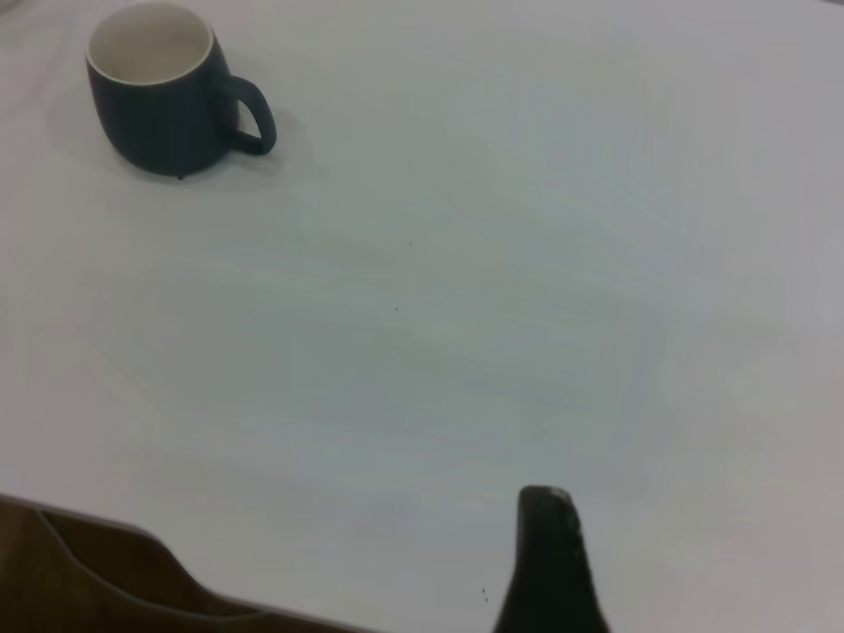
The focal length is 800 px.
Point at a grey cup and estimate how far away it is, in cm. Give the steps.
Location: (158, 114)
Opposite edges: (97, 109), (229, 70)
Size in pixels = √((229 - 97)² + (109 - 70)²) = 138 px
Real size ≈ 9.1 cm
Distance = focal length · real size / size in pixels = 800 · 9.1 / 138 = 52.8 cm
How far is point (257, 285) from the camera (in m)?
0.538
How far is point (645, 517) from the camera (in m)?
0.466
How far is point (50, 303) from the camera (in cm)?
52.7
